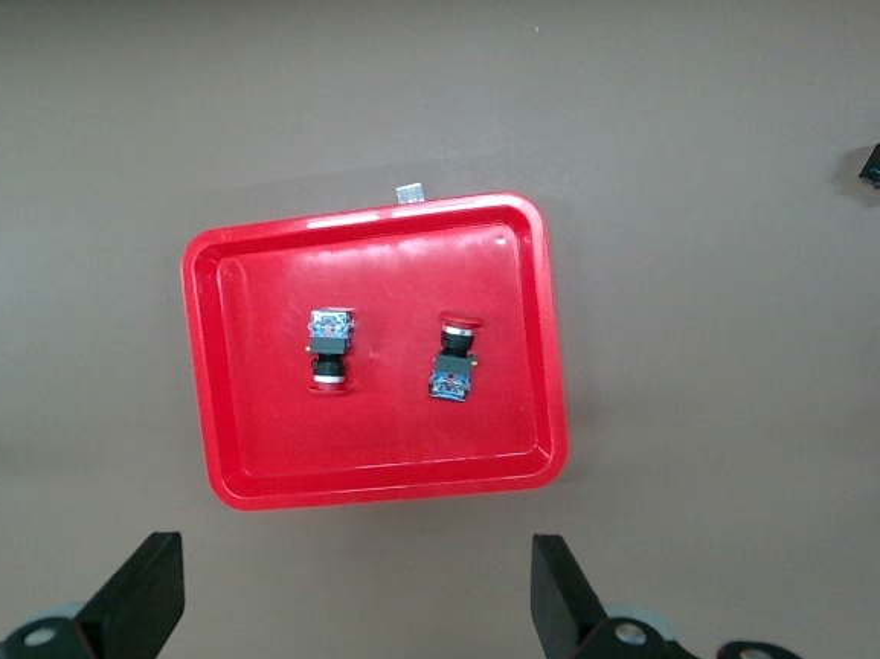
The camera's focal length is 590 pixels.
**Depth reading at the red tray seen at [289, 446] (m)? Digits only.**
0.586

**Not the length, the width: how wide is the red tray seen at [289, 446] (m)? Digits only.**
0.335

